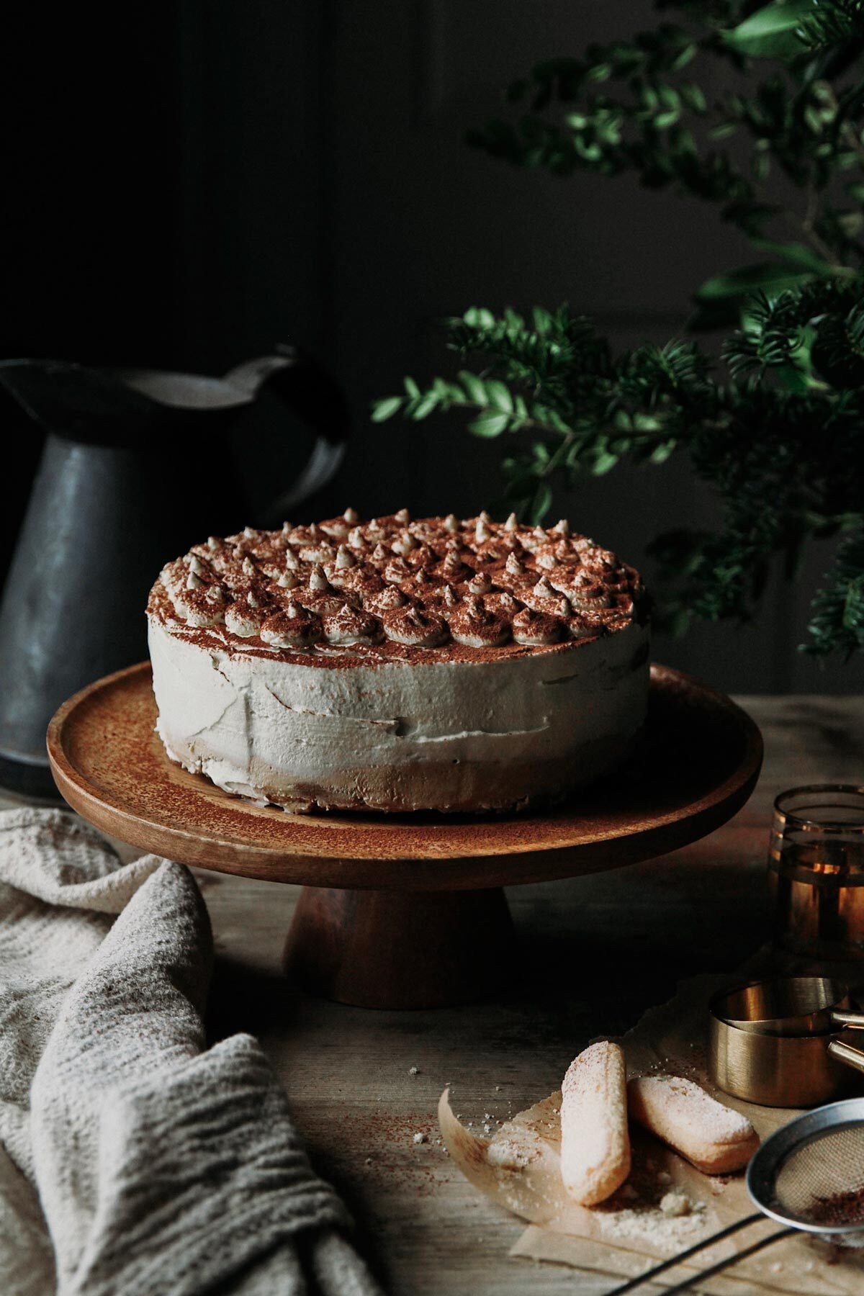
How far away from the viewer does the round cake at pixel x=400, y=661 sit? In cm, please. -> 85.2 cm
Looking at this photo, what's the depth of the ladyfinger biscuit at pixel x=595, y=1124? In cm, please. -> 78.5 cm
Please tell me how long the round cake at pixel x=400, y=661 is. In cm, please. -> 20.1 cm
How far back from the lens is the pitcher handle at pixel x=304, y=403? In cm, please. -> 119.5 cm
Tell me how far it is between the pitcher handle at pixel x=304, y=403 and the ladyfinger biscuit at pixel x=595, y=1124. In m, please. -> 0.528 m
